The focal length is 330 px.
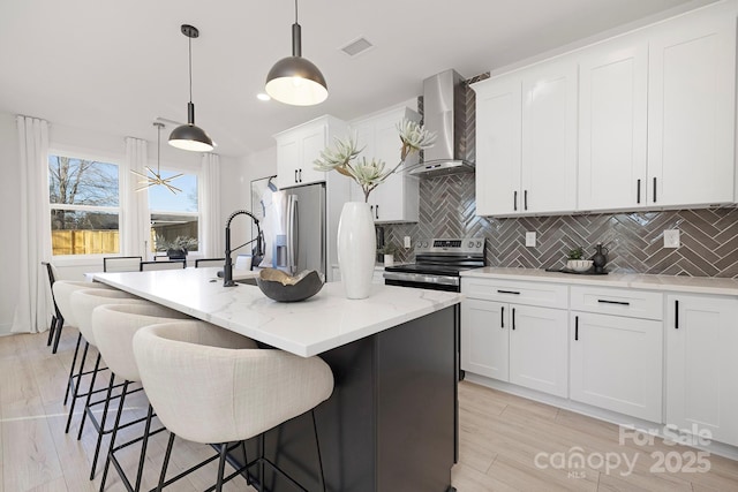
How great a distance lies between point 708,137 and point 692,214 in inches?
22.1

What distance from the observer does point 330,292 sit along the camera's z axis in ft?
5.65

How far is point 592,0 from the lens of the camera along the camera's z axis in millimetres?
2182

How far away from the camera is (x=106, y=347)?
1.34 metres

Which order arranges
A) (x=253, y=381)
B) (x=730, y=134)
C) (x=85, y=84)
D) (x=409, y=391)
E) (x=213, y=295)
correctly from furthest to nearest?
1. (x=85, y=84)
2. (x=730, y=134)
3. (x=213, y=295)
4. (x=409, y=391)
5. (x=253, y=381)

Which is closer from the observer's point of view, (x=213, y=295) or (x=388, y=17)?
(x=213, y=295)

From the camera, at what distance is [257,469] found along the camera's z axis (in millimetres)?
1545

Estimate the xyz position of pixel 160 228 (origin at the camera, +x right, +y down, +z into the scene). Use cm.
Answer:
(-336, -28, 540)

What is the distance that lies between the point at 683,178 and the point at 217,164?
608cm

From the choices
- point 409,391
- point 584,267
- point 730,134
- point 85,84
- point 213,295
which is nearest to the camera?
point 409,391

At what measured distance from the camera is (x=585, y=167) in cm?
238

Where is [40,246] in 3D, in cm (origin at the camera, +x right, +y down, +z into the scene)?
(-415, 0, 423)

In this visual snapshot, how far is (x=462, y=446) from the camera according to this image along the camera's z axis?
6.20ft

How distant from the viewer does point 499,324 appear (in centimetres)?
252

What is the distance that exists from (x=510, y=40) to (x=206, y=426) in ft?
10.4

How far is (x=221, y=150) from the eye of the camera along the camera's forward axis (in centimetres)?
571

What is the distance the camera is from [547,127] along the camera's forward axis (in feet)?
8.35

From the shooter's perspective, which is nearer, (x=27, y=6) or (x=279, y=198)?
(x=27, y=6)

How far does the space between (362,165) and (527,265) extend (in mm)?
2081

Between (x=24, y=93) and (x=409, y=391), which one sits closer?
(x=409, y=391)

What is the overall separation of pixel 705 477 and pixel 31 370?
4867mm

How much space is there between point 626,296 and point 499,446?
3.85 feet

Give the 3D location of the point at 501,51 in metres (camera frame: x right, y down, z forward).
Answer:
(1.11, -1.64, 2.81)
